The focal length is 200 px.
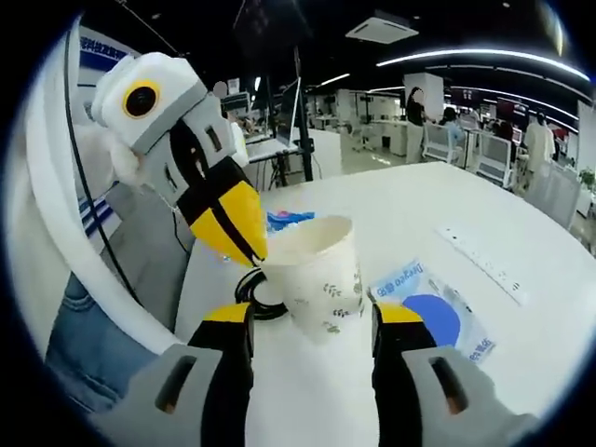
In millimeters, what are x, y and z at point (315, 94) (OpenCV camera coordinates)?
(200, -3450, 4728)

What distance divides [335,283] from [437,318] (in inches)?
8.64

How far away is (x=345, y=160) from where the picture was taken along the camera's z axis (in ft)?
12.669

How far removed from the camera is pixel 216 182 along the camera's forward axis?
0.114 metres

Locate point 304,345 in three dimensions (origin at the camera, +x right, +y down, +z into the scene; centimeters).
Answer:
(-0.5, 17.3, 22.4)

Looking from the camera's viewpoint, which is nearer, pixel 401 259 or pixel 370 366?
pixel 370 366

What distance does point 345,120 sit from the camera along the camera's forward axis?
15.426 ft

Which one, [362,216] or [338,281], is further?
[362,216]

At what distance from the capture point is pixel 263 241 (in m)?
0.117

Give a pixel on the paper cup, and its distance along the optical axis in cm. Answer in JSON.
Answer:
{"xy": [317, 275], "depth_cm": 10.2}

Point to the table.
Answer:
[521, 345]

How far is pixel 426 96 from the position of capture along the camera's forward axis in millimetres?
3790

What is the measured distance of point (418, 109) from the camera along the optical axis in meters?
2.685

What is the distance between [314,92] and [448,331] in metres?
5.821

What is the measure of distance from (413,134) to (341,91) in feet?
8.603

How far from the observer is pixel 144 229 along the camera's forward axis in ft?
0.976

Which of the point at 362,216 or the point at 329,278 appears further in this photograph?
the point at 362,216

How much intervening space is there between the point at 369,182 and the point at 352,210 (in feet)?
0.755

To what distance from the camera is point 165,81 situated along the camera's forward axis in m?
0.076
